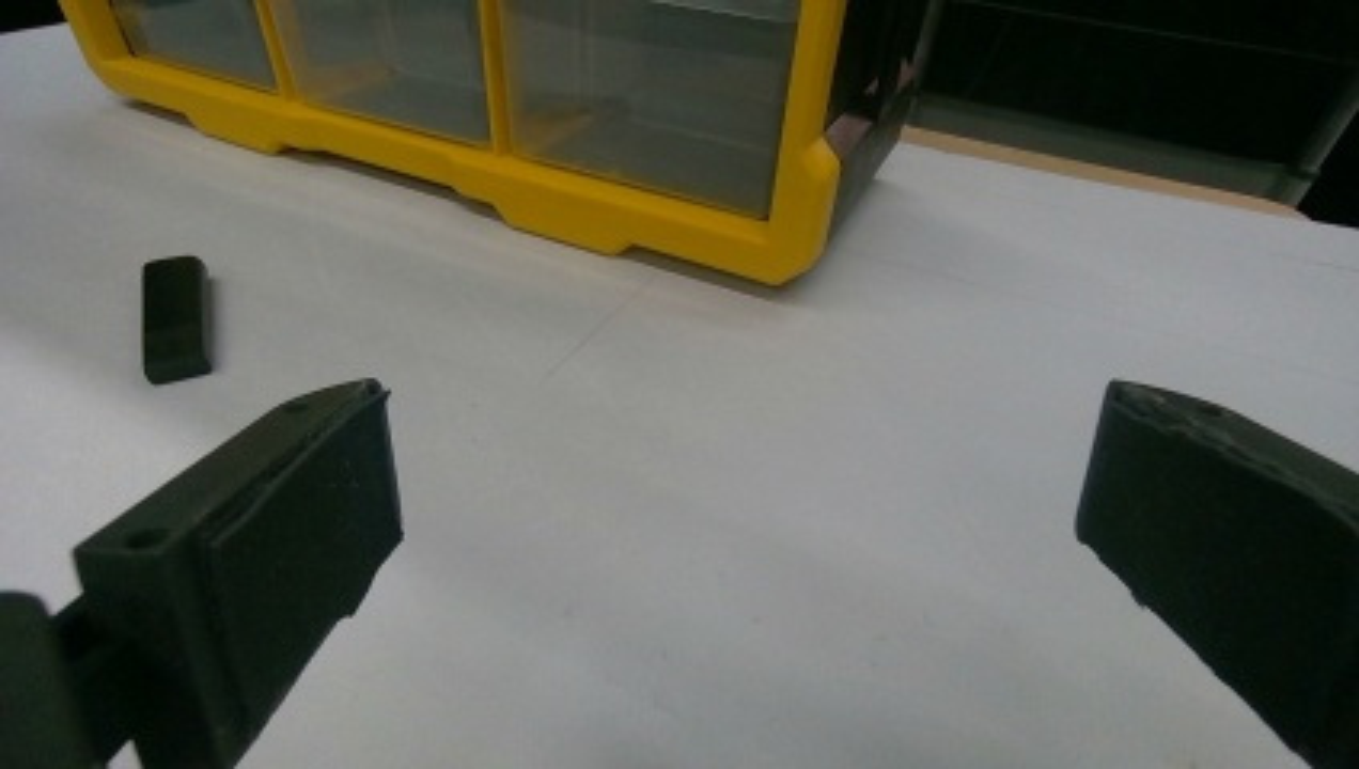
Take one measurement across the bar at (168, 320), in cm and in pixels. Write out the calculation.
True size ≈ 2.0 cm
Edges: (142, 320), (209, 320)
Apparent size = 209 - 142 = 67 px
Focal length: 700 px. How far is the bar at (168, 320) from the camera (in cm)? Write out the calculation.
Depth = focal length * true size / apparent size = 700 * 2.0 / 67 = 20.9 cm
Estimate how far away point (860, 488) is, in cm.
18.5
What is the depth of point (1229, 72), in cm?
128.3
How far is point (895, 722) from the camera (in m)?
0.136
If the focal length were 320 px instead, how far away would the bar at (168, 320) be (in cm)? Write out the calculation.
Depth = focal length * true size / apparent size = 320 * 2.0 / 67 = 9.6 cm
